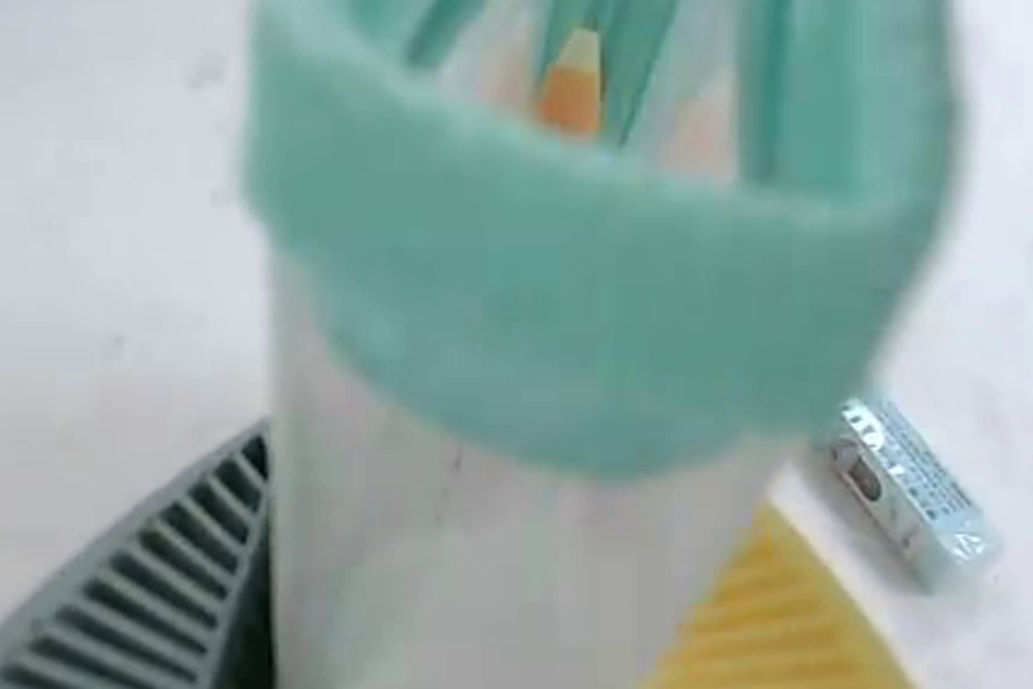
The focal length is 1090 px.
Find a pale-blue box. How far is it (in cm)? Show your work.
Pixel: (908, 491)
Edges: (872, 518), (941, 465)
Size in pixels = sqrt((941 - 872)^2 + (518 - 465)^2) = 87 px
Physical size: about 2.0 cm
Depth = focal length * physical size / size in pixels = 1090 * 2.0 / 87 = 25.1 cm
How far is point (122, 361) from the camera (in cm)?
28.5
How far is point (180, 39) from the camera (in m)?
0.378
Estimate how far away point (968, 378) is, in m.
0.287
